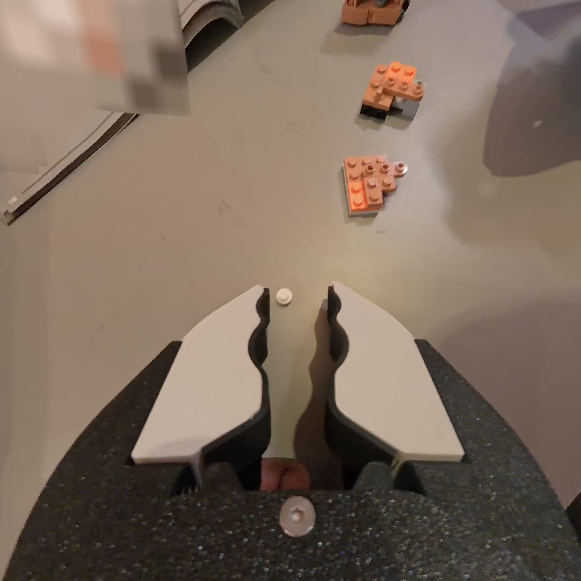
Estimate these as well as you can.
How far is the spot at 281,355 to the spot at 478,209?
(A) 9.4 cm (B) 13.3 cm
(B)
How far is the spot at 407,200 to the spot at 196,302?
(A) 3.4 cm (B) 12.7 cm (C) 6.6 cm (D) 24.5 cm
(B)
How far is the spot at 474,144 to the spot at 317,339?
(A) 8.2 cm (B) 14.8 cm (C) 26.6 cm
(B)
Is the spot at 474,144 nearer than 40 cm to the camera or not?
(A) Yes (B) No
(A)
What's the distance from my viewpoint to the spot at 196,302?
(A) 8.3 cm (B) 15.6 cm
(B)
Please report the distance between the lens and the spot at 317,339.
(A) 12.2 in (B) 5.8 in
(B)
